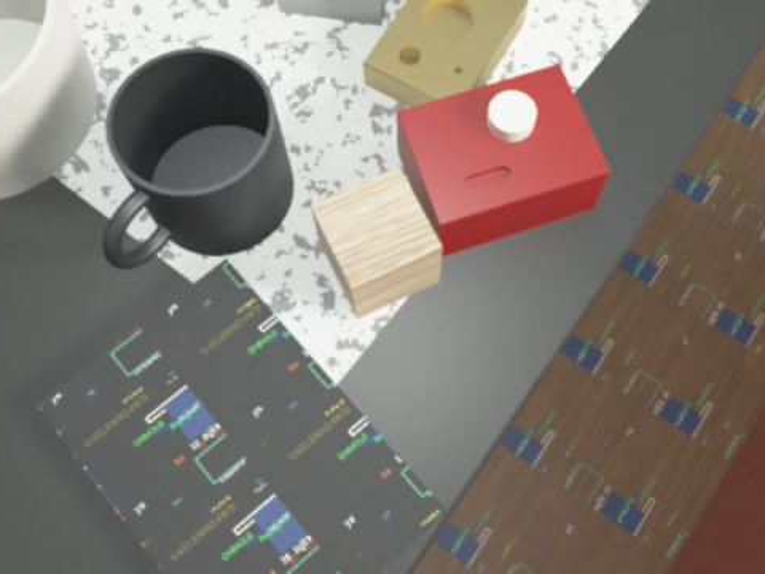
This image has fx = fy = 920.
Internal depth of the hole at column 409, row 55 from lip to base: 0.4 in
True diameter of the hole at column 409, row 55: 0.5 in
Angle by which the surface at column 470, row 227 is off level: 90 deg
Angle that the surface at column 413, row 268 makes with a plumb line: 1 deg
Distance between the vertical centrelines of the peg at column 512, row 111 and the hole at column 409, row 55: 3.3 in
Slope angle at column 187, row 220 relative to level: 90 deg
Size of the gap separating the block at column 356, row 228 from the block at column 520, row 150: 0.2 in
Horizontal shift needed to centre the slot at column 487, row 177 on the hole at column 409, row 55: 4.1 in
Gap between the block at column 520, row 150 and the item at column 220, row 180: 2.6 in
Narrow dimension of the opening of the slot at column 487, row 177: 0.3 in
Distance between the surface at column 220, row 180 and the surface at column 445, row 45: 6.3 in
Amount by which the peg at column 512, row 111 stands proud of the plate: 0.4 in
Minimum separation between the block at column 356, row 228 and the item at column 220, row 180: 1.0 in
